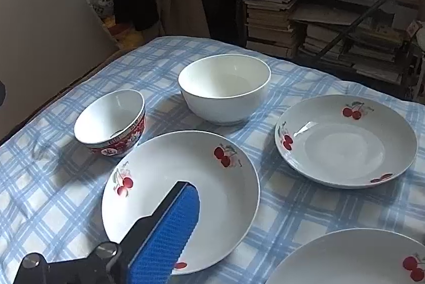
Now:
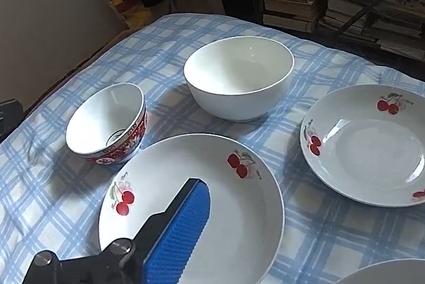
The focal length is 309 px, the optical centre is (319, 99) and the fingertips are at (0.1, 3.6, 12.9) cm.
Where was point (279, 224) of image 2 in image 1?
[255, 199]
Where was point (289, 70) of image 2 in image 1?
[266, 80]
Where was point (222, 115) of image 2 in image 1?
[210, 118]
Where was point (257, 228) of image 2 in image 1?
[237, 207]
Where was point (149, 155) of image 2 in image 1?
[147, 149]
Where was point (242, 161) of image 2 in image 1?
[226, 152]
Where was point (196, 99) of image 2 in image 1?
[188, 104]
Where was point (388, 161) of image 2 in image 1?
[351, 154]
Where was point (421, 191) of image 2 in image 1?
[377, 178]
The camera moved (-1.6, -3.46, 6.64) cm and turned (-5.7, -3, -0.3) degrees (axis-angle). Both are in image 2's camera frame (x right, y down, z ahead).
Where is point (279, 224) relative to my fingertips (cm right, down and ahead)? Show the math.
Match in image 1: (255, 199)
Lens distortion: noticeable, but triangulation still works here
Corrected for the turn = (255, 199) rotated by (5.7, 3, 0.3) degrees = (273, 165)
Disparity in y = 165 - 224 = -59 px
Pixels from centre = 165 - 99 = 66 px
Depth = (focal length * move down - pixels from centre * move ahead) / disparity = (309 * (-3.46) - 66 * 6.64) / (-59) = (-1069.14 - 438.24) / (-59) = -1507.38 / (-59) = 25.5 cm
Right of the camera: about -3.5 cm
Down from the camera: about 11.0 cm
From the fingertips = (right, down, depth) - fingertips = (-3.5, 11.0, 25.5) - (0.1, 3.6, 12.9) = (-3.6, 7.4, 12.6) cm
Between the fingers? no
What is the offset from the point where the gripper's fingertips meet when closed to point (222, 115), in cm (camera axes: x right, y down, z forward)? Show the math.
Match in image 1: (210, 118)
Lens distortion: small
Corrected for the turn = (210, 118) rotated by (5.7, 3, 0.3) degrees = (228, 87)
Disparity in y = 87 - 115 = -28 px
Pixels from centre = 87 - 99 = -12 px
Depth = (focal length * move down - pixels from centre * move ahead) / disparity = (309 * (-3.46) - (-12) * 6.64) / (-28) = (-1069.14 - (-79.68)) / (-28) = -989.46 / (-28) = 35.3 cm
Right of the camera: about -11.6 cm
Down from the camera: about 2.0 cm
From the fingertips = (right, down, depth) - fingertips = (-11.6, 2.0, 35.3) - (0.1, 3.6, 12.9) = (-11.7, -1.6, 22.4) cm
Between the fingers? no
